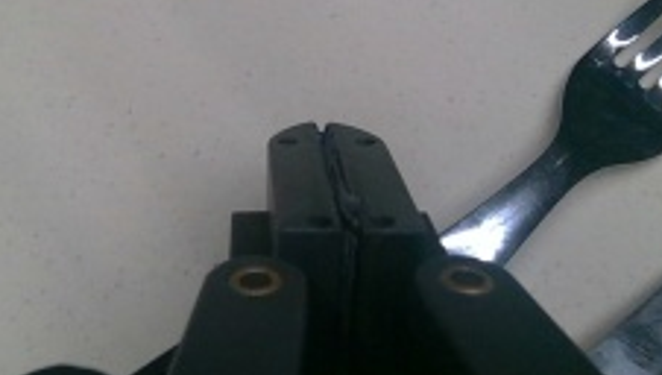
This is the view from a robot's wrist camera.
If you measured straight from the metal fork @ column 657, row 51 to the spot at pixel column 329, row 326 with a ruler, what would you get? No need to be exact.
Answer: 10 cm
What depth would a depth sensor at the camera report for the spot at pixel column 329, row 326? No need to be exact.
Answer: 8 cm
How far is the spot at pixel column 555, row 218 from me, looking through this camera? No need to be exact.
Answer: 12 cm
